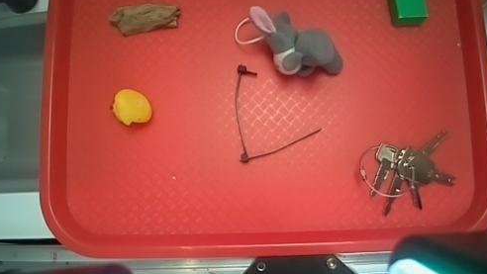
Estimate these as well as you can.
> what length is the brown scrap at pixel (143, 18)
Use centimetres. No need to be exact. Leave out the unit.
7
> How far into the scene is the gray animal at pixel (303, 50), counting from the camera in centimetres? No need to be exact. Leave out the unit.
27
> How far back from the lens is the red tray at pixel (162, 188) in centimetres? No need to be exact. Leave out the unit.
30
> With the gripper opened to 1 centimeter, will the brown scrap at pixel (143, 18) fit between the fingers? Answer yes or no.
no
